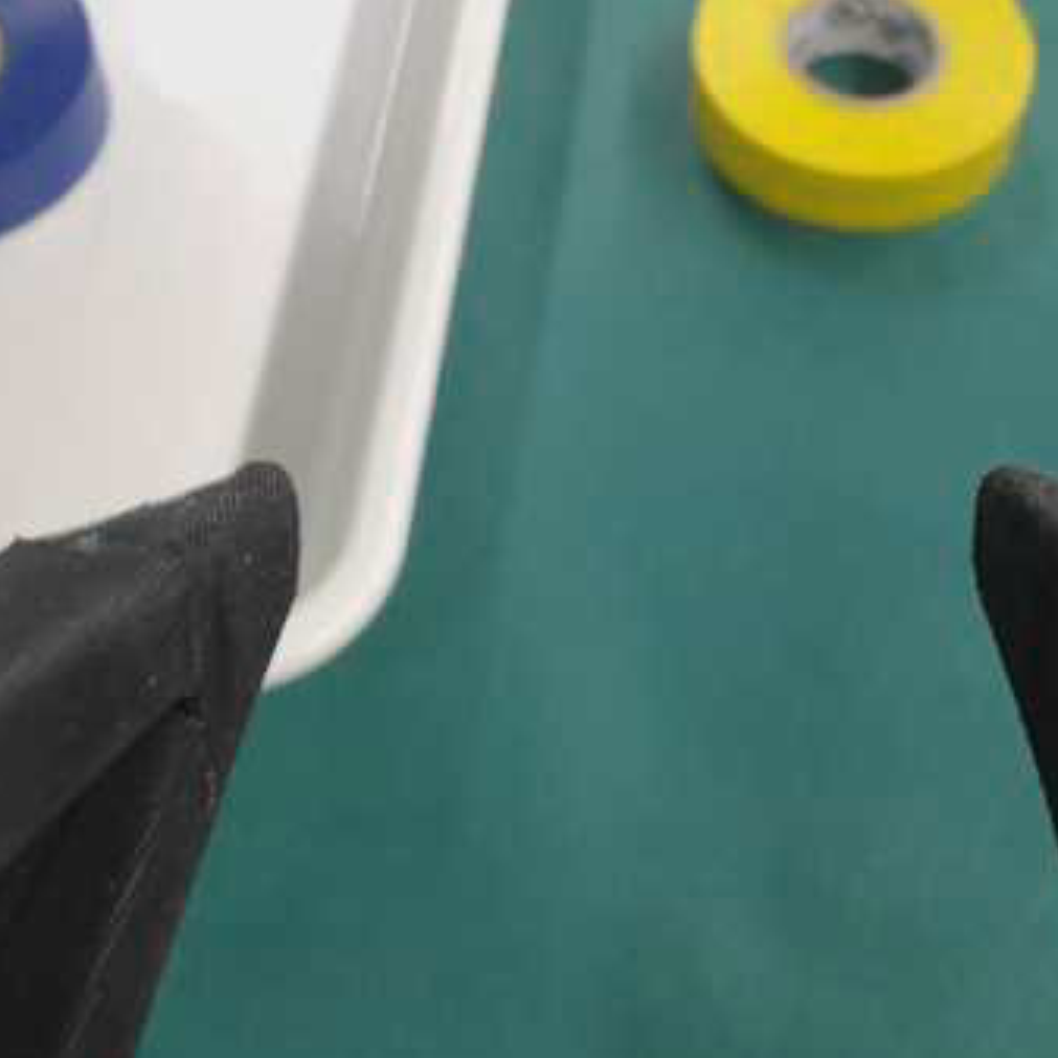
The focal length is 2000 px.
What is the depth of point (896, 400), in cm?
41.1
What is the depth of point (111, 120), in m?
0.443
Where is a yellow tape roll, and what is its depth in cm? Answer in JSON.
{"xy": [864, 61], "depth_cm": 45.7}
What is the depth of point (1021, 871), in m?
0.356
